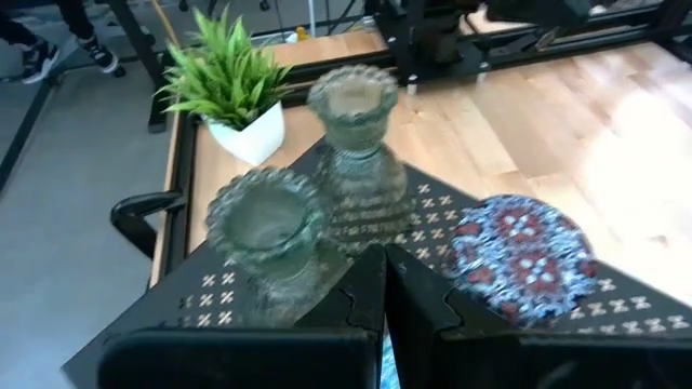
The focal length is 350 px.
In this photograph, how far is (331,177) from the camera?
18.7 centimetres

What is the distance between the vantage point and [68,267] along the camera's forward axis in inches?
51.48

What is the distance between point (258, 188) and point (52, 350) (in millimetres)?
1466

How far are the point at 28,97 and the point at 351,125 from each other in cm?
262.4

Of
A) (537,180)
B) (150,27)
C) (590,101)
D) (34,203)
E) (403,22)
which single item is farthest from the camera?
(150,27)

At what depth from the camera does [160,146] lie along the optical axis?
5.527 ft

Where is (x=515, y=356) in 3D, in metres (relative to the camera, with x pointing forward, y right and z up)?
(0.036, 0.017, -0.016)

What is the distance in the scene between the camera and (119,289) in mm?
1248

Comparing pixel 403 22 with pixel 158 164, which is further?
pixel 158 164

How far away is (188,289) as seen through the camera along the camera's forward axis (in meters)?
0.198

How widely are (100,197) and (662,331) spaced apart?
182.0cm

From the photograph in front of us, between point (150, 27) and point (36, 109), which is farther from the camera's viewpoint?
point (150, 27)

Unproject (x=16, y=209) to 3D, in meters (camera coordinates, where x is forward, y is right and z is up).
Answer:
(1.486, -1.426, -0.047)

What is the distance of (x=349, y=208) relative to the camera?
192 millimetres

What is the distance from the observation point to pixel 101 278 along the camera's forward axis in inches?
50.23

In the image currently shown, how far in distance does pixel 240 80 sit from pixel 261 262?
0.950 feet

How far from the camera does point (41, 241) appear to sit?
1382 millimetres

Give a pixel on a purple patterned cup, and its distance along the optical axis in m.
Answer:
(522, 259), 0.153 m
